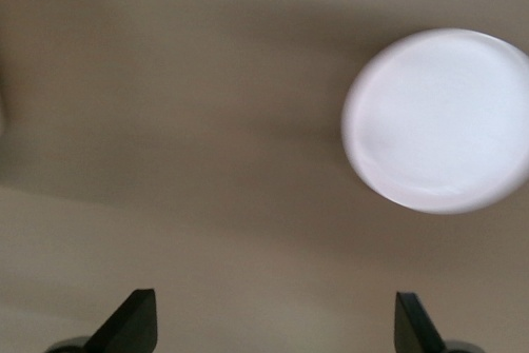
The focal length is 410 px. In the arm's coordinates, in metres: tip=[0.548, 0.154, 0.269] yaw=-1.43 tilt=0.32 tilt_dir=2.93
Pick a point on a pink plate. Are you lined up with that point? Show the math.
Pink plate: at (448, 120)
Spot straight below the gripper: (322, 103)
Offset right in the picture ~ 0.126 m
Offset up in the picture ~ -0.015 m
Picture right, in the arm's axes = (cos(yaw), sin(yaw)) = (cos(-1.43), sin(-1.43)) = (0.140, -0.990)
Picture up, in the arm's axes = (-sin(yaw), cos(yaw)) = (0.990, 0.140)
Move = offset right * picture right + offset up * picture up = 0.126 * (0.140, -0.990) + (-0.015) * (0.990, 0.140) = (0.003, -0.127) m
Goal = tip + move = (0.548, 0.154) + (0.003, -0.127) = (0.551, 0.027) m
Distance to move = sqrt(0.003**2 + (-0.127)**2) = 0.127 m
Lined up (within 0.02 m)? 0.127 >= 0.02, so no
